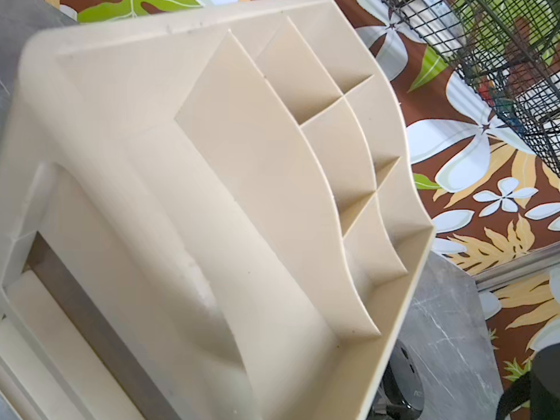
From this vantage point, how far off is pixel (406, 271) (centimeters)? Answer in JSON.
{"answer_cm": 26.8}

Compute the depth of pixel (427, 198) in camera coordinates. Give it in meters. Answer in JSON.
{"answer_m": 0.780}

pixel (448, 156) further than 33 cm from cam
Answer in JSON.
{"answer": true}

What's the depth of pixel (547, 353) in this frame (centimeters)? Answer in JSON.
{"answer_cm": 19.8}

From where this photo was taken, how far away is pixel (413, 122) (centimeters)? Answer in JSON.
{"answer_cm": 65.1}

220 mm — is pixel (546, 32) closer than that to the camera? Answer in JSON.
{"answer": false}

